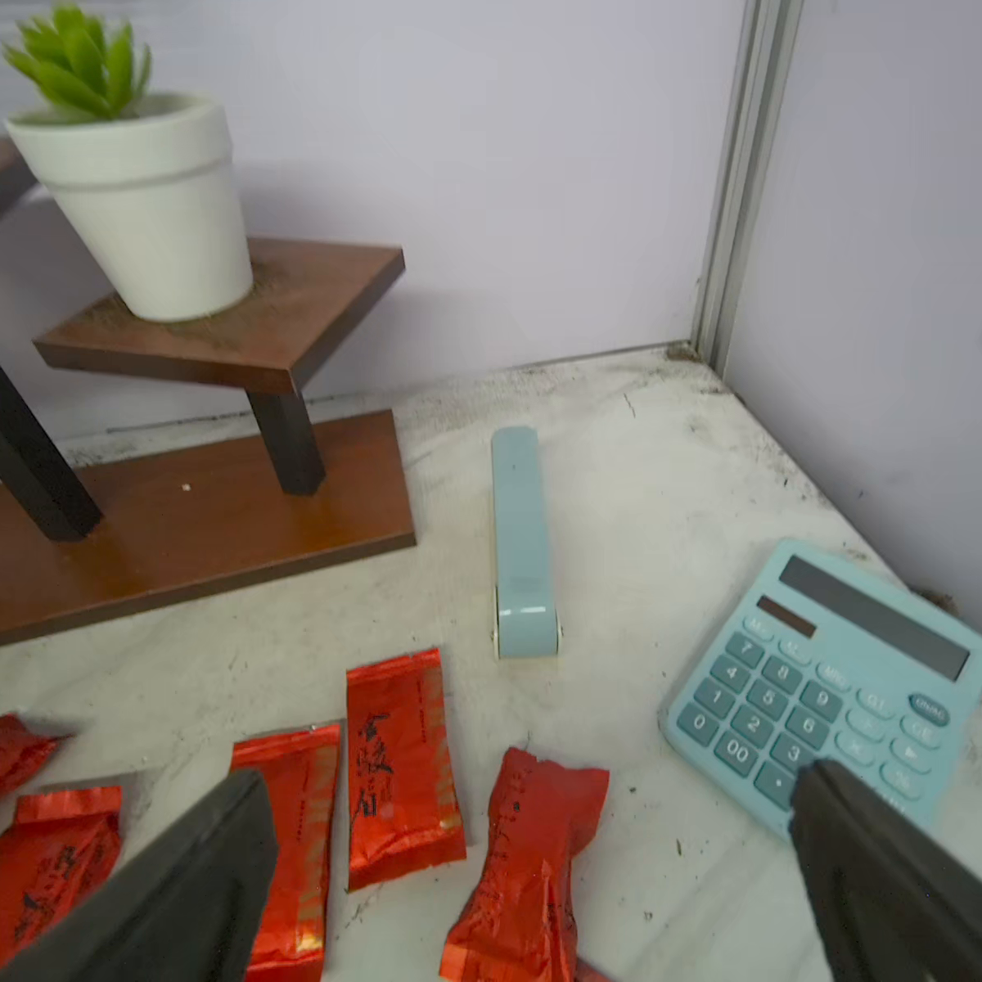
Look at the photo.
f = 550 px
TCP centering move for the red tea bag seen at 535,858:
2 mm to the right; 146 mm down
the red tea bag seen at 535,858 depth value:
229 mm
